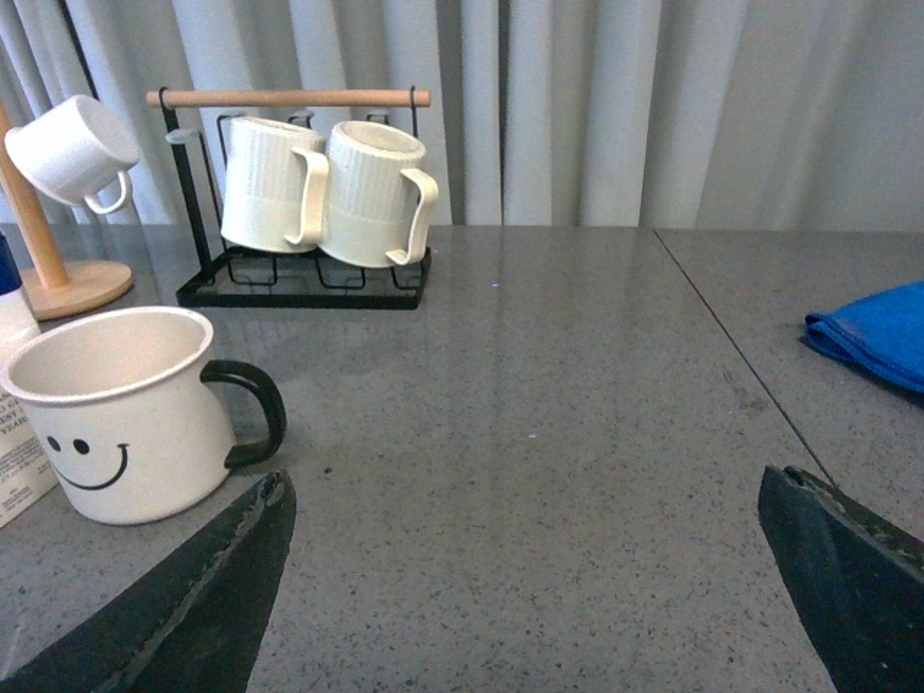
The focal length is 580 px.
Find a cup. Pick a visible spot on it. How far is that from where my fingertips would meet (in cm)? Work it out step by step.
Where the fingertips would meet: pixel (507, 482), depth ≈ 10.0 cm
Cup: pixel (120, 412), depth ≈ 24.7 cm
Forward = object depth - fingertip depth = 24.7 - 10.0 = 14.7 cm
Right of the fingertips ≈ -15.6 cm
Down from the fingertips ≈ 0.3 cm
Distance = √(forward² + right² + down²) = √(14.7² + (-15.6)² + 0.3²) = 21.4 cm
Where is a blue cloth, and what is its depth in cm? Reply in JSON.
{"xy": [874, 337], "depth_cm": 40.6}
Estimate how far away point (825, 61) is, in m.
0.605
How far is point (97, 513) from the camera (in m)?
0.278
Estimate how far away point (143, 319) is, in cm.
31.0
